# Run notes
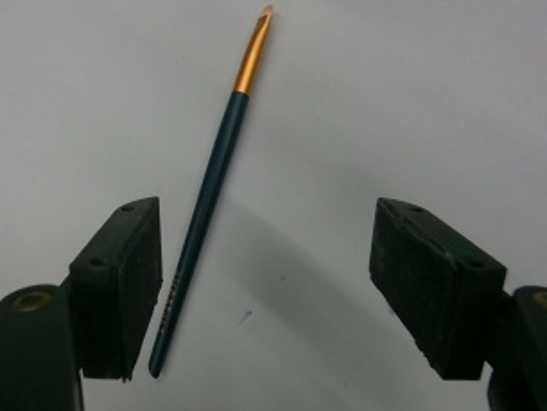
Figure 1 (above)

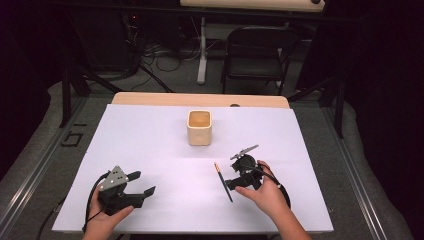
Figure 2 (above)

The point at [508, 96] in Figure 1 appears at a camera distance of sixteen centimetres.
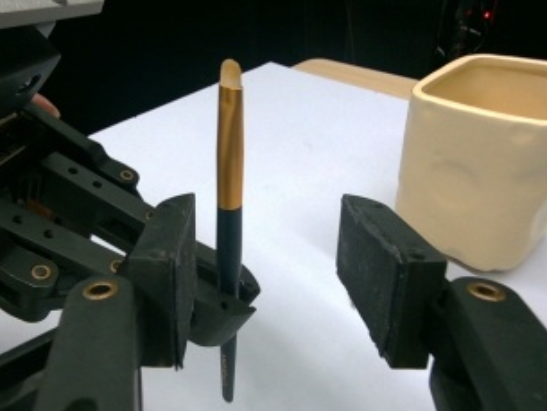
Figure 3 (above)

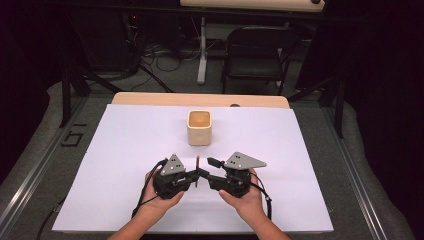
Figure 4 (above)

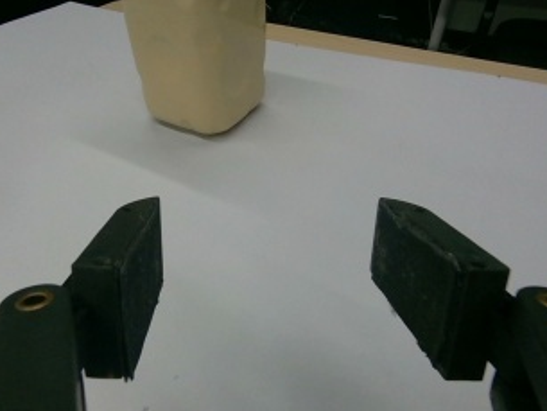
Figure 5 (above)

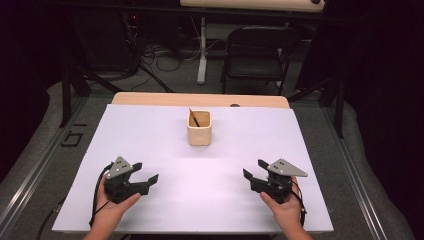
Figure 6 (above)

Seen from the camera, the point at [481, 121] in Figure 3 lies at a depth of twenty-one centimetres.
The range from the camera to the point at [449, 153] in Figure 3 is twenty-three centimetres.
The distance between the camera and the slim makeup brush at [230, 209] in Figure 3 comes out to eleven centimetres.
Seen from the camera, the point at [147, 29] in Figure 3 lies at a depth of one hundred seventeen centimetres.
